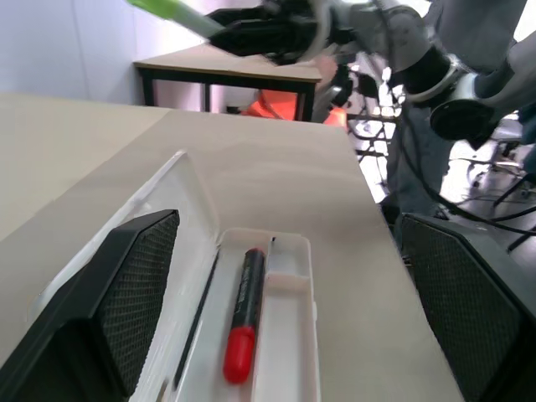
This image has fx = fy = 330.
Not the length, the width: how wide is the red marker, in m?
0.016 metres
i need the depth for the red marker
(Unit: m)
0.206 metres
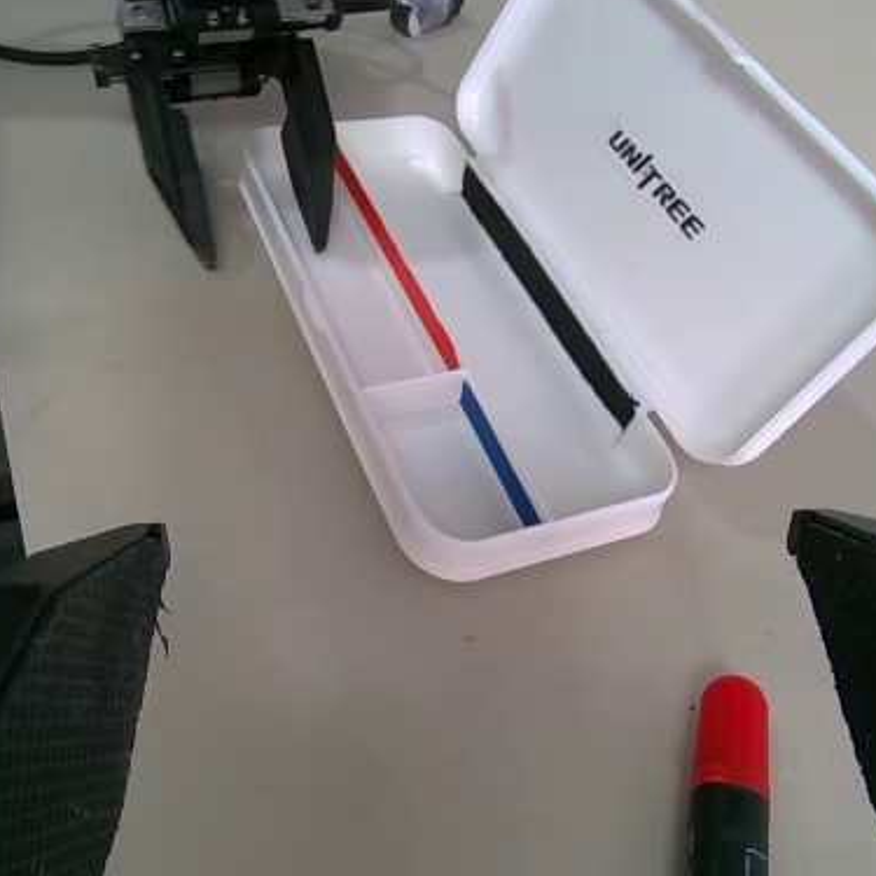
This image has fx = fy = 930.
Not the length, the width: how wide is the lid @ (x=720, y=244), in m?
0.092 metres
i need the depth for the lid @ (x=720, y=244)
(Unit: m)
0.275 metres
